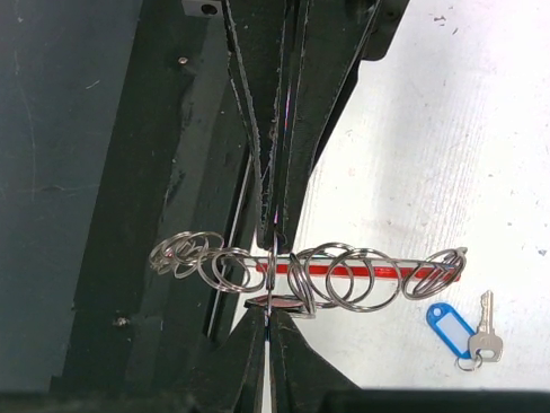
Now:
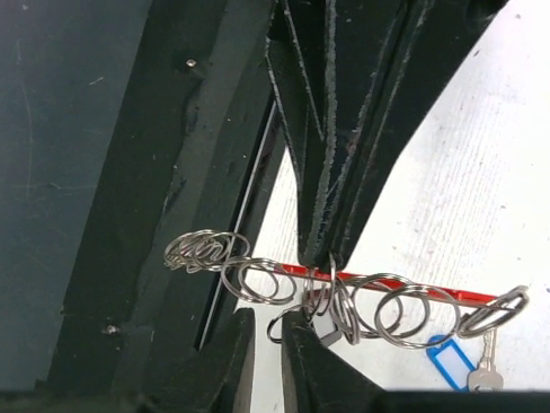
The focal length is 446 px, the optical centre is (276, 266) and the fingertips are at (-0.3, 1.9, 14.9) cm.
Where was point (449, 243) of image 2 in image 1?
[441, 214]
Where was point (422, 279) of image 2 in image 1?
[417, 250]
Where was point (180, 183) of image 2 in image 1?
[180, 176]
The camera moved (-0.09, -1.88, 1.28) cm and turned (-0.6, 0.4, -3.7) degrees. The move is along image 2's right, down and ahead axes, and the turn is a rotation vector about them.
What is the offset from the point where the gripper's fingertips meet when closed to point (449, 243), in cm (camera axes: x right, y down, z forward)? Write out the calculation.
Same point in image 1: (441, 214)
Lens distortion: small
Corrected for the turn = (441, 214) rotated by (0.6, -0.4, 3.7) degrees = (441, 220)
Disparity in y = 220 - 243 = -23 px
Pixels from centre = 220 - 266 = -46 px
Depth = (focal length * move down - pixels from centre * move ahead) / disparity = (446 * (-1.88) - (-46) * 1.28) / (-23) = (-838.48 - (-58.88)) / (-23) = -779.6 / (-23) = 33.9 cm
Right of the camera = (x - centre x) * depth / focal length = (449 - 276) * 33.9 / 446 = 13.1 cm
Down from the camera = (y - centre y) * depth / focal length = (243 - 266) * 33.9 / 446 = -1.7 cm
Offset = (right, down, depth) - fingertips = (13.1, -1.7, 33.9) - (-0.3, 1.9, 14.9) = (13.4, -3.6, 19.0) cm
Is that point where the fingertips would close? no
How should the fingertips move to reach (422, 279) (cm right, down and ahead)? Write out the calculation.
Same point in image 1: (417, 250)
Lens distortion: small
Corrected for the turn = (417, 250) rotated by (0.6, -0.4, 3.7) degrees = (415, 254)
Disparity in y = 254 - 279 = -25 px
Pixels from centre = 254 - 266 = -12 px
Depth = (focal length * move down - pixels from centre * move ahead) / disparity = (446 * (-1.88) - (-12) * 1.28) / (-25) = (-838.48 - (-15.36)) / (-25) = -823.12 / (-25) = 32.9 cm
Right of the camera = (x - centre x) * depth / focal length = (422 - 276) * 32.9 / 446 = 10.8 cm
Down from the camera = (y - centre y) * depth / focal length = (279 - 266) * 32.9 / 446 = 1.0 cm
Offset = (right, down, depth) - fingertips = (10.8, 1.0, 32.9) - (-0.3, 1.9, 14.9) = (11.1, -0.9, 18.0) cm
Is that point where the fingertips would close? no
